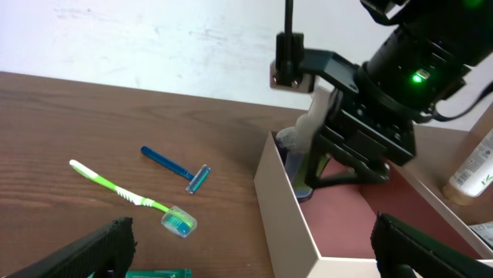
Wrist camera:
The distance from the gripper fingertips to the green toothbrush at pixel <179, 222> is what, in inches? 8.6 inches
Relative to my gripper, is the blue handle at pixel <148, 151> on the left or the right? left
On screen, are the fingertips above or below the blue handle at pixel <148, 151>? below
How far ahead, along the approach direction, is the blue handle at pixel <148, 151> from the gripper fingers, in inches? 10.4 inches
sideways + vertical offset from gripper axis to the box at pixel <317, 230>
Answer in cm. right by 9.4 centimetres, down by 18.6 centimetres
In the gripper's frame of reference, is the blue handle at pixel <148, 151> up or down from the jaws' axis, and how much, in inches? down by 4.4 inches
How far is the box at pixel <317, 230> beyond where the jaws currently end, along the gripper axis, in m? 0.178 metres
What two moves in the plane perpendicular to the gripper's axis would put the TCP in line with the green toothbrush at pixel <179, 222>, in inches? left by 3.1 inches, down by 5.5 inches
